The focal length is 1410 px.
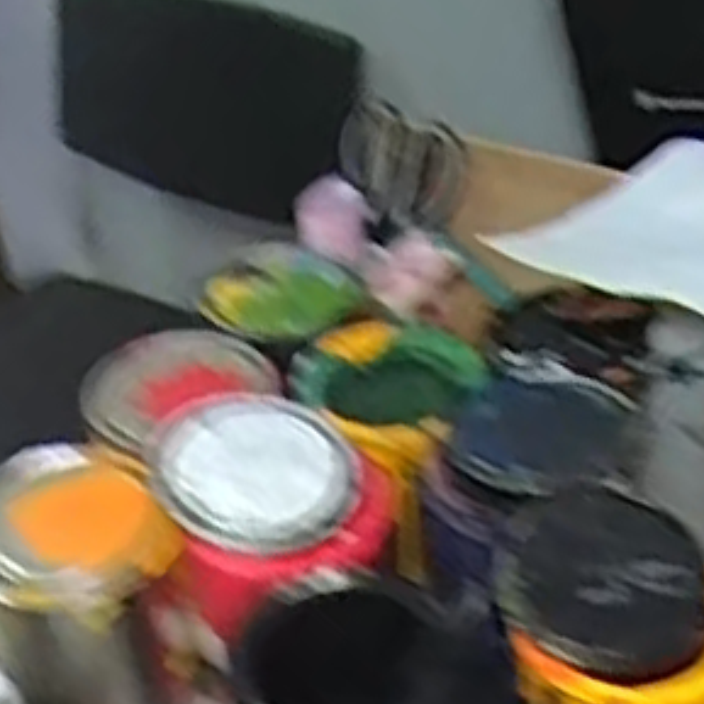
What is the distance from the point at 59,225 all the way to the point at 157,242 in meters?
0.138

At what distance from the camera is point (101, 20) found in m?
1.193

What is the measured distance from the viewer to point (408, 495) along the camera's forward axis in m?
0.771

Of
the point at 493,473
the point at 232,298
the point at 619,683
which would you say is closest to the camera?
the point at 619,683

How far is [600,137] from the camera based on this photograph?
3.296 feet

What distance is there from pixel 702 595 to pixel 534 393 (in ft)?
0.488

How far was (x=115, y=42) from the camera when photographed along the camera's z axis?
120.0 centimetres

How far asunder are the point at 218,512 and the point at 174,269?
619mm

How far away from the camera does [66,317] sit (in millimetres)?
1325

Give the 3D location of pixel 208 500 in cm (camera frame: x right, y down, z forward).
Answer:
(-7.3, 7.5, 72.0)

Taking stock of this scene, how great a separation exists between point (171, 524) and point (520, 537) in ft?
0.576

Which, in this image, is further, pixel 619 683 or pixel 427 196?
pixel 427 196

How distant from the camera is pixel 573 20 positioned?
3.089 ft

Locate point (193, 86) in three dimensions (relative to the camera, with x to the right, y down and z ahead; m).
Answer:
(-0.133, -0.224, 1.193)

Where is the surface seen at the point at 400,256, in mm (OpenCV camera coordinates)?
(33, -65, 963)

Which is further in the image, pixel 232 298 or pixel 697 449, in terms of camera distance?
pixel 232 298

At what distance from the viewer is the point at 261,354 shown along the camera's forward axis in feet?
2.685

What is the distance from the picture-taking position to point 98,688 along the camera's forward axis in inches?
29.78

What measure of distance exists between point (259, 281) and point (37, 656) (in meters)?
0.270

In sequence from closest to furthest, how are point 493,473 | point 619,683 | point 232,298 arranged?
1. point 619,683
2. point 493,473
3. point 232,298

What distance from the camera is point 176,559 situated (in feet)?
2.377

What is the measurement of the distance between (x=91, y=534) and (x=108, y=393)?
99mm
